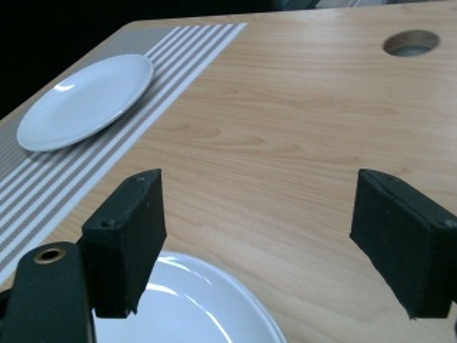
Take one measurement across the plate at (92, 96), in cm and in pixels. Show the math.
Real span ~ 20.0 cm
Edge pixels: (18, 142), (150, 63)
Span in pixels = sqrt((150 - 18)**2 + (142 - 63)**2) = 154 px
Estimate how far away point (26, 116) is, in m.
0.441
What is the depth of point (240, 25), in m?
0.459
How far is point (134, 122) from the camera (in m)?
0.371
